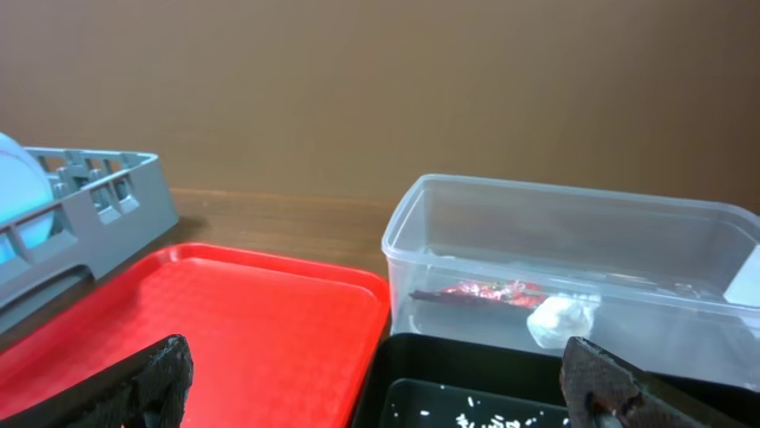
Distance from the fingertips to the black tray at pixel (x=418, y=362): 231 mm.
